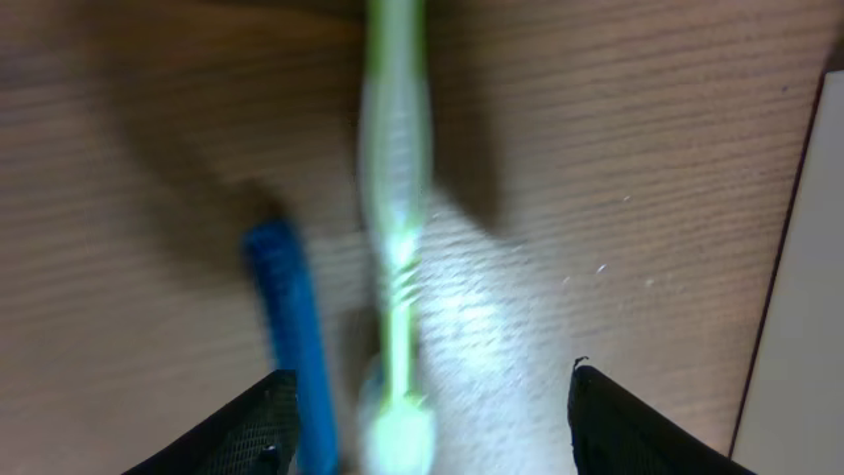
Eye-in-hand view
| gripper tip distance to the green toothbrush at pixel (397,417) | 3 centimetres |
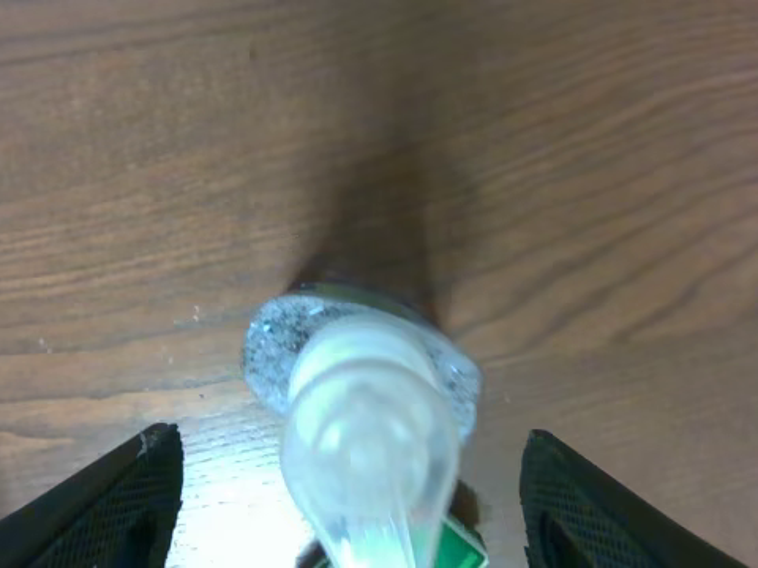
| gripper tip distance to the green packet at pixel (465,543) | 18 centimetres |
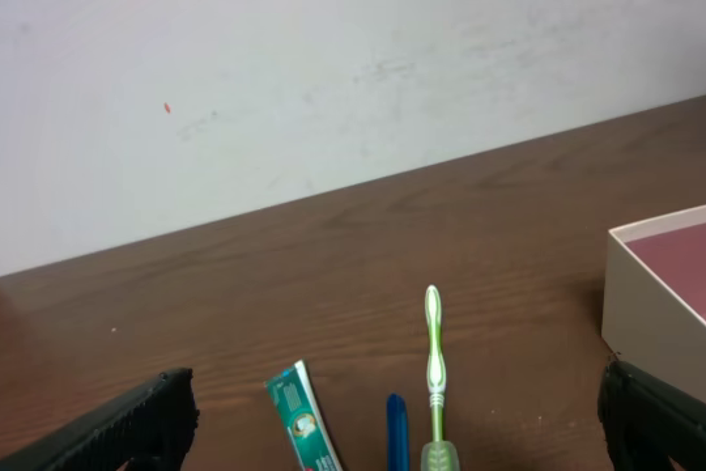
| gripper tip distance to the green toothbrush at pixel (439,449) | 17 centimetres |
